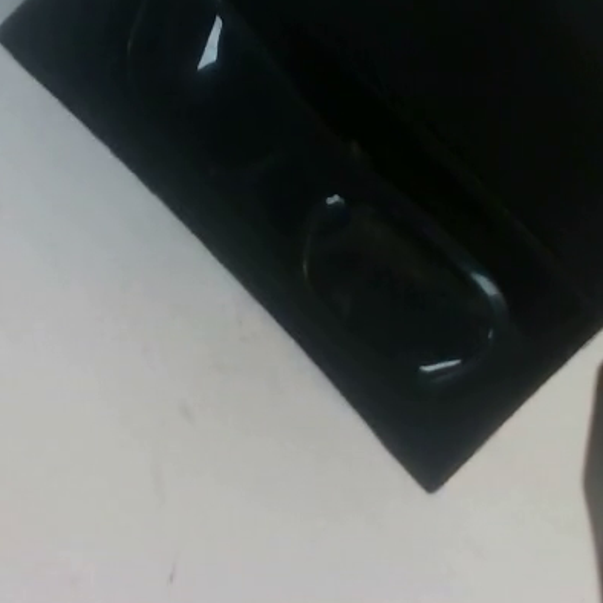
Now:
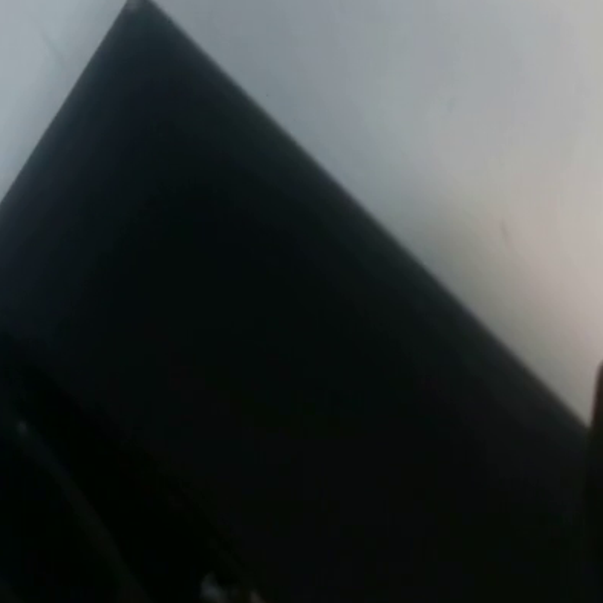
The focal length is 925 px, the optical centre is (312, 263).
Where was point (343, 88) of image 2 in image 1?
out of view
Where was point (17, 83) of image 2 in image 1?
out of view
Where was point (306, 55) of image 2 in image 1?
out of view
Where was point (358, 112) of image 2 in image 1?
out of view
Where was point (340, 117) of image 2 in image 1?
out of view
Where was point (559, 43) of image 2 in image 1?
out of view
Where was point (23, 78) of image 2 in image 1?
out of view
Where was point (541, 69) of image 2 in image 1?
out of view
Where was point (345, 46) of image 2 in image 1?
out of view
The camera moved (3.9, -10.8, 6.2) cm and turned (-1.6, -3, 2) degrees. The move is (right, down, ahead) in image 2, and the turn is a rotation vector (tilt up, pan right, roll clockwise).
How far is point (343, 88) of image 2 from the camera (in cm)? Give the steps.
Same point in image 1: out of view, so can't triangulate
Estimated depth: about 20.8 cm
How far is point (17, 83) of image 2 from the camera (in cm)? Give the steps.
Same point in image 1: out of view, so can't triangulate
Estimated depth: about 22.1 cm
